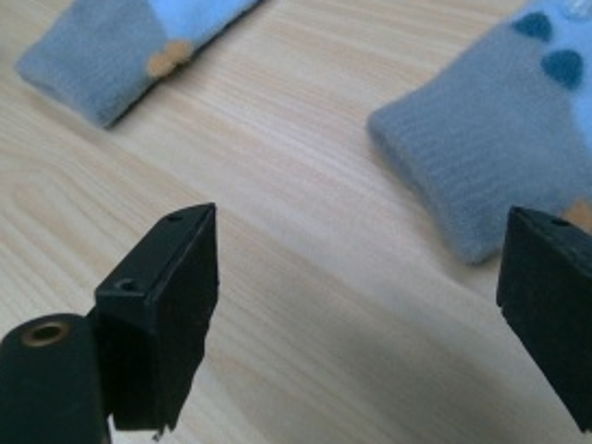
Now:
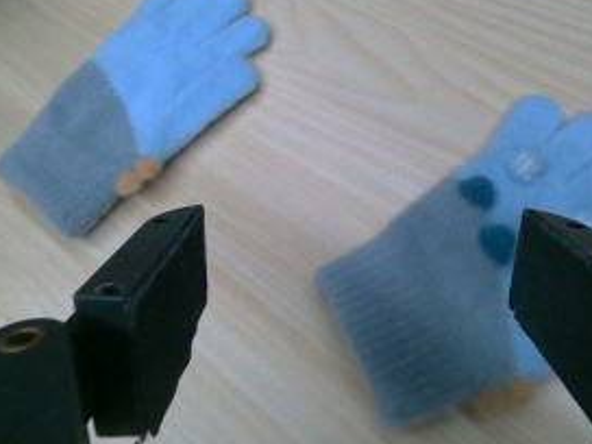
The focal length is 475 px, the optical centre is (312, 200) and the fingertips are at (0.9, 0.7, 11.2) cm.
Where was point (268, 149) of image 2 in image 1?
[303, 32]
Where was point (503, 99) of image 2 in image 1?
out of view
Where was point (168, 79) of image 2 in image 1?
out of view
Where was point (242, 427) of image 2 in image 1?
[296, 285]
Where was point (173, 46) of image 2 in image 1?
out of view
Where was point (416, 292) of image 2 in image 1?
[481, 121]
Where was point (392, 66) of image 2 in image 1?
out of view
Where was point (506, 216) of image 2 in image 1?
[566, 46]
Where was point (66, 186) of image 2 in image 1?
[93, 70]
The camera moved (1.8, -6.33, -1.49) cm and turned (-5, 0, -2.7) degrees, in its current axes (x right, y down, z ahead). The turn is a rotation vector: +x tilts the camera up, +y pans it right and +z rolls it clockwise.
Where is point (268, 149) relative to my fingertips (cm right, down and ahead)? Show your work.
In image 1: (303, 32)
Lens distortion: small
Without the rotation = (303, 32) rotated by (5, 0, 2.7) degrees = (312, -16)
Shift in y = -16 − 149 = -165 px
Pixels from centre = -16 − 200 = -216 px
Depth = (focal length × move down − pixels from centre × move ahead) / shift = (475 × (-6.33) − (-216) × (-1.49)) / (-165) = (-3006.75 − 321.84) / (-165) = -3328.59 / (-165) = 20.2 cm
Right of the camera = (x − centre x) × depth / focal length = (268 − 312) × 20.2 / 475 = -1.9 cm
Down from the camera = (y − centre y) × depth / focal length = (149 − 200) × 20.2 / 475 = -2.2 cm
From the fingertips = (right, down, depth) − fingertips = (-1.9, -2.2, 20.2) − (0.9, 0.7, 11.2) = (-2.8, -2.9, 9.0) cm
Between the fingers? no
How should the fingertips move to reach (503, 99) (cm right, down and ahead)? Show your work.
In image 1: out of view, so can't triangulate
Estimated depth ≈ 19.2 cm
Right of the camera = (x − centre x) × depth / focal length = (503 − 312) × 19.2 / 475 = 7.7 cm
Down from the camera = (y − centre y) × depth / focal length = (99 − 200) × 19.2 / 475 = -4.1 cm
From the fingertips = (right, down, depth) − fingertips = (7.7, -4.1, 19.2) − (0.9, 0.7, 11.2) = (6.8, -4.8, 8.0) cm
Between the fingers? no
